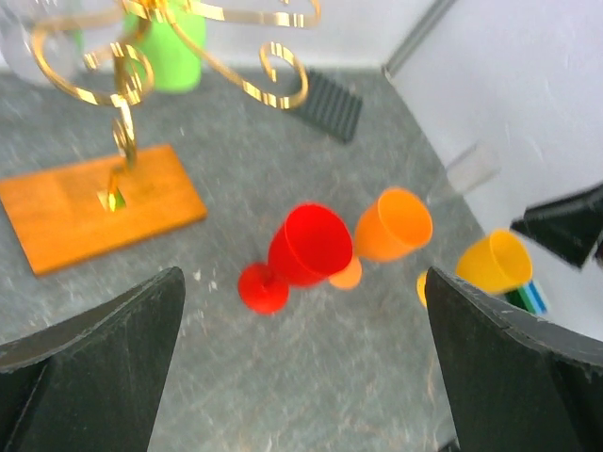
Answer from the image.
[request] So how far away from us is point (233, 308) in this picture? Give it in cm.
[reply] 53.5
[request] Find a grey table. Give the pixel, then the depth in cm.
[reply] (189, 377), 47.5cm
